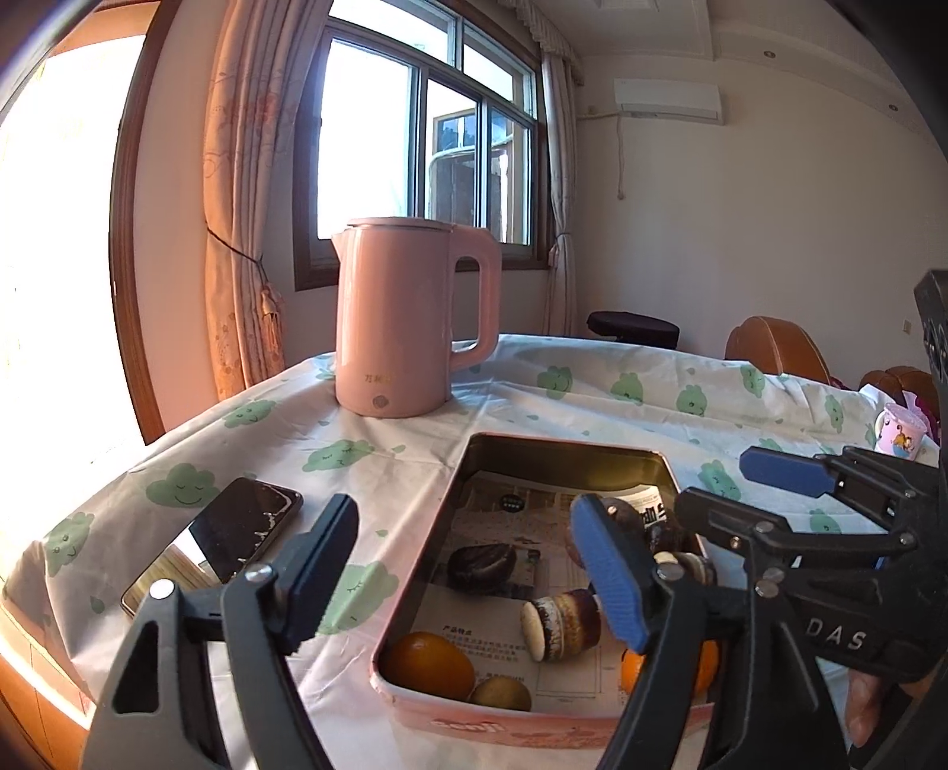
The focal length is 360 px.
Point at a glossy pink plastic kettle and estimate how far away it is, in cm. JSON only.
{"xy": [408, 320], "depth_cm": 36.5}
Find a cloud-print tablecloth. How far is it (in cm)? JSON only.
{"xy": [592, 391], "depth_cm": 42.5}
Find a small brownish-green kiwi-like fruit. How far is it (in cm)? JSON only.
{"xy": [503, 693], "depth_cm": 10.9}
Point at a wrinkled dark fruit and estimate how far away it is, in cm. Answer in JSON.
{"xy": [481, 566], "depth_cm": 17.3}
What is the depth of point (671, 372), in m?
0.426
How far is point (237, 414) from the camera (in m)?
0.317
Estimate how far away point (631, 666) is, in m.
0.114
